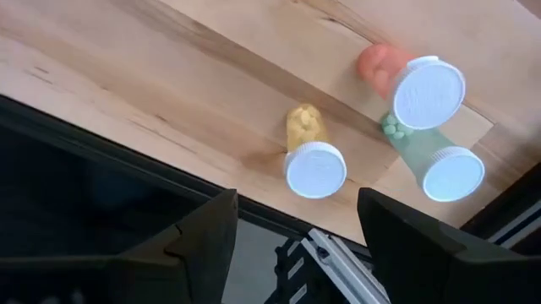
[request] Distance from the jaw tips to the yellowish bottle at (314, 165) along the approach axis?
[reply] roughly 0.015 m
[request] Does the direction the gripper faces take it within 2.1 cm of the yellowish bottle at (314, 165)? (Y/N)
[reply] Y
